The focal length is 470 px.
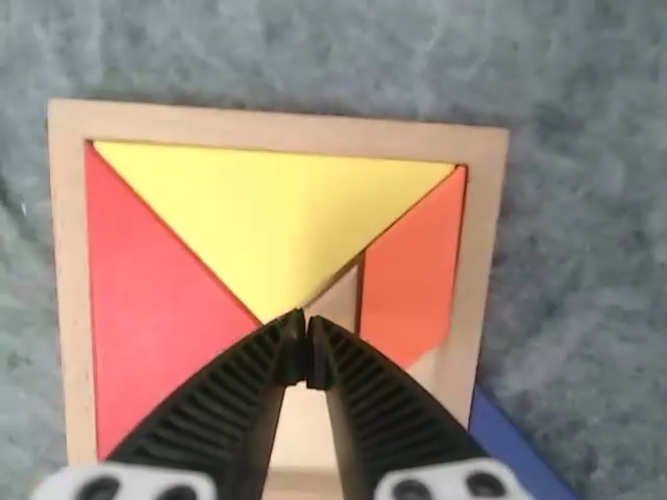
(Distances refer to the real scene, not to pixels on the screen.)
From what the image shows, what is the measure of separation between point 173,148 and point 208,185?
0.044ft

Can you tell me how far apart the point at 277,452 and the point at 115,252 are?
8.0 cm

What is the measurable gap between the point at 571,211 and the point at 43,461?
0.185 m

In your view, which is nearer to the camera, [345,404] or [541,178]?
[345,404]

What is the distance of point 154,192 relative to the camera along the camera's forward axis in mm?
129

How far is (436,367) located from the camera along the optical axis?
14.2 centimetres

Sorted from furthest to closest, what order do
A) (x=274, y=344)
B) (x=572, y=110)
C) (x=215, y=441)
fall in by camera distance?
1. (x=572, y=110)
2. (x=274, y=344)
3. (x=215, y=441)

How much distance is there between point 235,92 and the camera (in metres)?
0.131

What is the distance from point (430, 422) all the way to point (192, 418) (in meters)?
0.044

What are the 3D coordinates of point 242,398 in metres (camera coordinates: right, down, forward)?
(-0.017, 0.030, 0.092)

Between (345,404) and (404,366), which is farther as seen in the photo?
(404,366)

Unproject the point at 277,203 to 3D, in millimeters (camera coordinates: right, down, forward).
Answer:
(-14, -11, 129)

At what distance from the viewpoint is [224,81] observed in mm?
130

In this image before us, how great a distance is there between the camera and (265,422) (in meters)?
0.095

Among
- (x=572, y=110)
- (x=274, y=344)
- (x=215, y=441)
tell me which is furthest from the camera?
(x=572, y=110)

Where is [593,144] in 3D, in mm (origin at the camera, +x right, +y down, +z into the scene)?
(74, -28, 132)

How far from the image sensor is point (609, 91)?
12.8 cm

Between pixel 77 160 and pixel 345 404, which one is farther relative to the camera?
pixel 77 160

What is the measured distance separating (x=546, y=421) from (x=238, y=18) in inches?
5.94

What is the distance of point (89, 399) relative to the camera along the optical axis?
0.473 feet

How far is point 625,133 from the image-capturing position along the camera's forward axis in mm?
131

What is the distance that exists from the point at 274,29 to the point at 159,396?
11.0cm

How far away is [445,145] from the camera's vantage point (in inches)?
5.02
